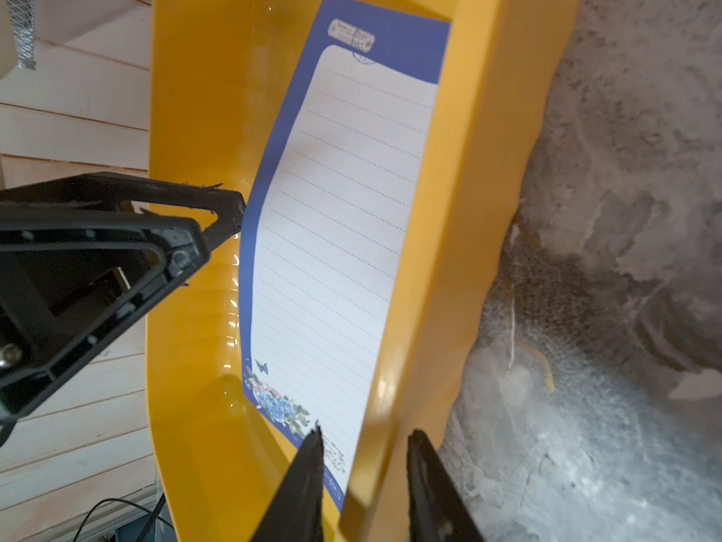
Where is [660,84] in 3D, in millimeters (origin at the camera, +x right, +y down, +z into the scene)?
(81, -47, 89)

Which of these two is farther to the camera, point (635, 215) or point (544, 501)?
point (544, 501)

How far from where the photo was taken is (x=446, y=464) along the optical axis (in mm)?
152

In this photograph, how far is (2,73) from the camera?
4.95 inches

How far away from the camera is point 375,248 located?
160 millimetres

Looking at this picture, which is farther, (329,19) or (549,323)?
(329,19)

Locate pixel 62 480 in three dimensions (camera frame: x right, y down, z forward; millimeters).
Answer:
(-472, 309, 564)

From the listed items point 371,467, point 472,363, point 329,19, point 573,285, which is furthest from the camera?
point 329,19

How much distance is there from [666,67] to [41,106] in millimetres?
514

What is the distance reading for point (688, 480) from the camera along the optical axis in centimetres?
9.3

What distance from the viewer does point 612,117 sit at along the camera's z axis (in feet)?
0.321

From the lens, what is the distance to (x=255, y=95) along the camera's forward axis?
9.28 inches

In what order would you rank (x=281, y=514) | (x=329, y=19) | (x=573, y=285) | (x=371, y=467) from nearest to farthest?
(x=281, y=514) < (x=371, y=467) < (x=573, y=285) < (x=329, y=19)

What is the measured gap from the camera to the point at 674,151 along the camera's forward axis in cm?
8.9

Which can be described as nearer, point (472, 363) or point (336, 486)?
point (472, 363)

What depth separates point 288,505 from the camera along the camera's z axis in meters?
0.068

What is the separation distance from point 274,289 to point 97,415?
1.807 ft

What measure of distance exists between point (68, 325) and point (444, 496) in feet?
0.427

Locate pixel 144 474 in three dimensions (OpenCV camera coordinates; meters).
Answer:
(-0.402, 0.351, 0.661)

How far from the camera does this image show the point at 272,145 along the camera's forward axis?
193 mm

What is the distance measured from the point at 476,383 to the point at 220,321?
0.760 feet

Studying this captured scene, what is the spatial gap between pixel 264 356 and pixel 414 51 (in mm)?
171
